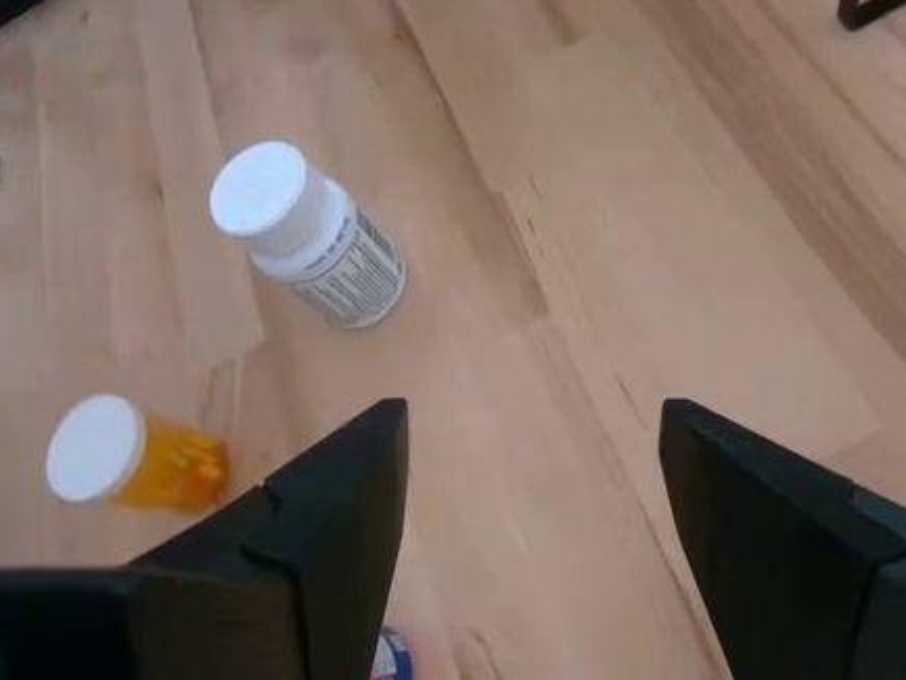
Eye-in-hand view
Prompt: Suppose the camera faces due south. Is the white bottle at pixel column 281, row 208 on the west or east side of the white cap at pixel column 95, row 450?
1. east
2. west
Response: 2

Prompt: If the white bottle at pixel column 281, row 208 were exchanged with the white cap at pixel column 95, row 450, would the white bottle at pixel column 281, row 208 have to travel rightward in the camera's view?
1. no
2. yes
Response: 1

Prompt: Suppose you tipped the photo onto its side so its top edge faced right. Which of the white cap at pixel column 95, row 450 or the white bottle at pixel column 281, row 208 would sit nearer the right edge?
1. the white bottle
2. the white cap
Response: 1

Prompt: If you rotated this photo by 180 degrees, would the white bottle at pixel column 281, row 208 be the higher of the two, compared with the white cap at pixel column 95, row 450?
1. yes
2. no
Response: 2

